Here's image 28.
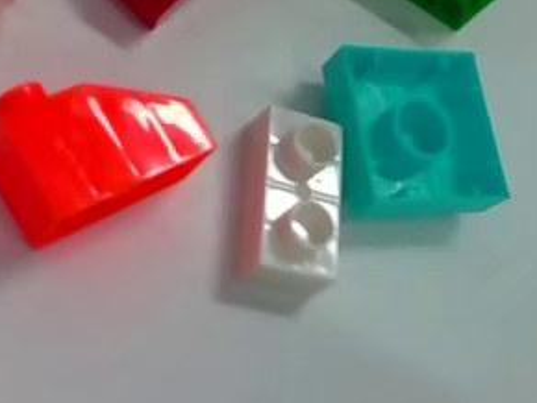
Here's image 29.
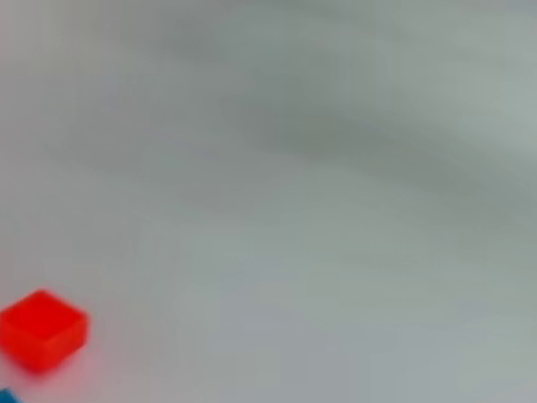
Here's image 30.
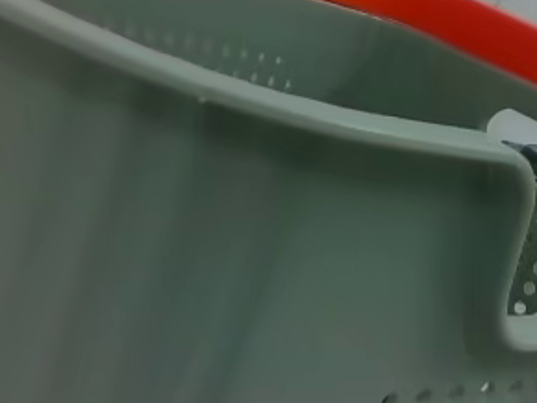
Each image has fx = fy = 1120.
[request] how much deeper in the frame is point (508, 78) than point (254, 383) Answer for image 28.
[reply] 5.1 cm
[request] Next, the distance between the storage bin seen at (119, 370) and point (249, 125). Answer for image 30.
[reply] 4.3 cm
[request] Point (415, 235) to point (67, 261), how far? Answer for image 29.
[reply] 11.0 cm
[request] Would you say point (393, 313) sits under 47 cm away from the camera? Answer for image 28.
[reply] Yes
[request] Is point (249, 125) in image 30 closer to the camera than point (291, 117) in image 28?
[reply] Yes
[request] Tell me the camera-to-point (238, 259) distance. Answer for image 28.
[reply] 20.1 cm
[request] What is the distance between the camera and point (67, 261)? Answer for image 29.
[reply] 31.3 cm
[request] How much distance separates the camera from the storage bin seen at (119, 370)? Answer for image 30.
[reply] 16.5 cm
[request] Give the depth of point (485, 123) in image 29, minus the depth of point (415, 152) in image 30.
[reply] 27.2 cm
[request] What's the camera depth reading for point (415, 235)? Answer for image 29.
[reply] 35.5 cm
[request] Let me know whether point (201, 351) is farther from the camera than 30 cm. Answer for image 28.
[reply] No
